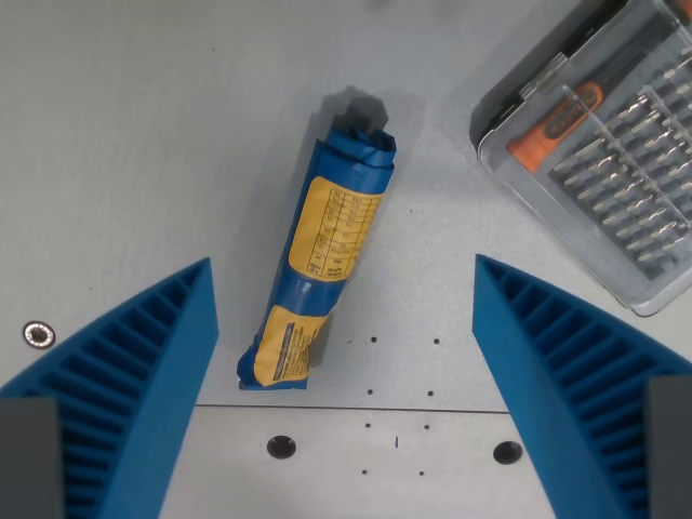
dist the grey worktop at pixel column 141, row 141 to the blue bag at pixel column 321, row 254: 4.1 inches
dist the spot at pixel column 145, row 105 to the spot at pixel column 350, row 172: 4.1 inches
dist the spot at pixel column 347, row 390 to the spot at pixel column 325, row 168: 5.9 inches
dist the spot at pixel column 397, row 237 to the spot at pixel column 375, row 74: 3.3 inches
